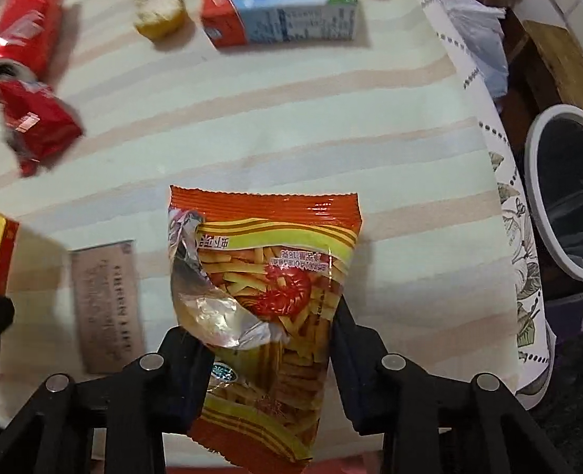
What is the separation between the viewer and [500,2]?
51.8 cm

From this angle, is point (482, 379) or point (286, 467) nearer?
point (482, 379)

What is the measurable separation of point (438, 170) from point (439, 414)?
121 millimetres

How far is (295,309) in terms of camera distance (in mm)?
94

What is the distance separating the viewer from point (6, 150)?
17.4 cm

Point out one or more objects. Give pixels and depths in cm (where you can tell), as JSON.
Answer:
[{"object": "red wrapper", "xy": [38, 129], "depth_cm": 14.6}, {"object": "small printed card", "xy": [109, 308], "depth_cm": 15.4}, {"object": "milk carton", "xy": [285, 2], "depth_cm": 13.6}, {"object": "white-rimmed bin", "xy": [576, 197]}, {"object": "orange snack bag", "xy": [274, 302], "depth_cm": 9.4}, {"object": "crushed red can", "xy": [22, 23]}]

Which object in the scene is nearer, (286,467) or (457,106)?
(286,467)

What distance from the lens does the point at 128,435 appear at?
2.02 inches

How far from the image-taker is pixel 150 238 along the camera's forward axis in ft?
0.515

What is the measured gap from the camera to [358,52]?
0.163m

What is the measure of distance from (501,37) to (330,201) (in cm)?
72.5

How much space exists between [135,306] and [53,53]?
0.225 meters

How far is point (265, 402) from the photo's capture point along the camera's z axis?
9.1 centimetres

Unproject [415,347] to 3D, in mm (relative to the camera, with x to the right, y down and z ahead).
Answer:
(60, 53, 142)

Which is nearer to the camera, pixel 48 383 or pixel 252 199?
pixel 48 383

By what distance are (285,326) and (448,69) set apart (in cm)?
16.9

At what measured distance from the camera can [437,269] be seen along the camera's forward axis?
0.146 metres

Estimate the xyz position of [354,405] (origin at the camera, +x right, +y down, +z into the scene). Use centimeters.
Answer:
(1.6, 4.2, 7.3)
